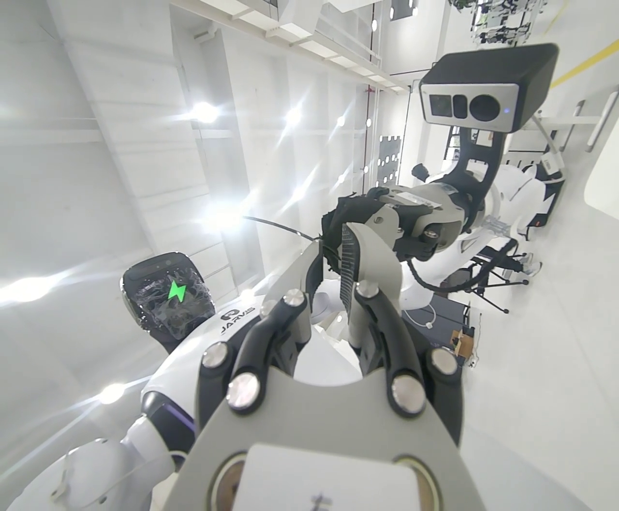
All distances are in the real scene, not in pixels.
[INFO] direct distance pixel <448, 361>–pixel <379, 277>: 0.04m.
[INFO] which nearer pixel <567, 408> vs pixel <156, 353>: Pixel <567, 408>.
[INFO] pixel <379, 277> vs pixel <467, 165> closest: Pixel <379, 277>.
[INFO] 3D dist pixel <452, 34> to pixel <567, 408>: 7.53m.
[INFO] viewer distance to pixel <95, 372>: 3.63m.
